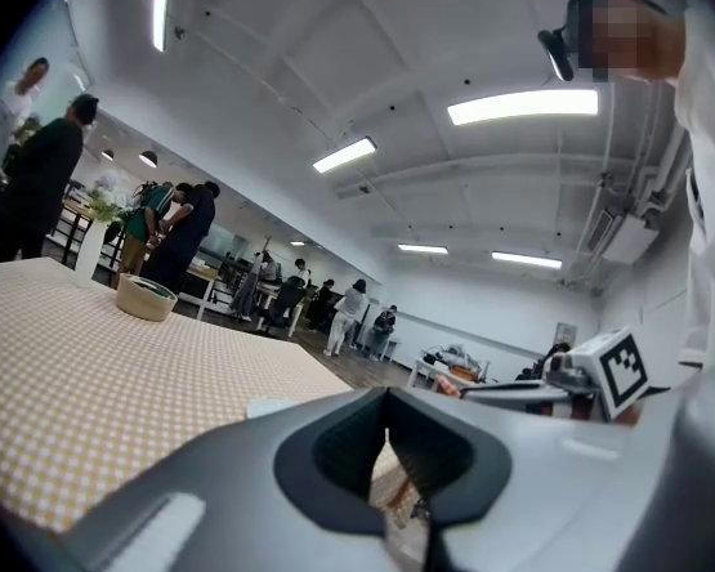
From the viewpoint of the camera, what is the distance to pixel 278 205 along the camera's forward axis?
11.834 ft

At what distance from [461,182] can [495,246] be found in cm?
168.9

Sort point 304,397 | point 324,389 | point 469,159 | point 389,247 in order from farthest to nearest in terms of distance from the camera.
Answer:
point 389,247 > point 469,159 > point 324,389 > point 304,397

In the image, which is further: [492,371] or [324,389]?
[492,371]

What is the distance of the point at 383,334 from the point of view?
4.920 metres

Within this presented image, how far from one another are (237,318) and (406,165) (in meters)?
3.927

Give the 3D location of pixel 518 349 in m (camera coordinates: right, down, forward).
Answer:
(3.390, 1.366, 3.199)

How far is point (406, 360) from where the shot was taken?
4.752 m

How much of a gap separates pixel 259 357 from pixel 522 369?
4681mm

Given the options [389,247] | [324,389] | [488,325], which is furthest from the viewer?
[389,247]

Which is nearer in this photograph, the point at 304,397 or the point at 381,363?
the point at 304,397

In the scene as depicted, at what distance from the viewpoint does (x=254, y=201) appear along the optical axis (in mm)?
3289

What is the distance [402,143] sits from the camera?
2.507 metres

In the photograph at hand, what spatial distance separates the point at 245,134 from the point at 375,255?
4206 mm

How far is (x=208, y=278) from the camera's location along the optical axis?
6.854ft

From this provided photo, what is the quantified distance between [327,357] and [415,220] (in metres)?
3.360

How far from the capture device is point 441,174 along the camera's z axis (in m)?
2.611

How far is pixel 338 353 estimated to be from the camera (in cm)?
384.9

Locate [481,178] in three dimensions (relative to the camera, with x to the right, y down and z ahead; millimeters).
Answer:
(1703, -1546, 2217)

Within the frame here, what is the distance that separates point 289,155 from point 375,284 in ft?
13.250

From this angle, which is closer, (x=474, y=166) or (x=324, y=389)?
(x=324, y=389)

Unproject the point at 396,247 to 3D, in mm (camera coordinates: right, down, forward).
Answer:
(1104, -1106, 5471)

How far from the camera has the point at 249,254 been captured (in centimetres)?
649.0
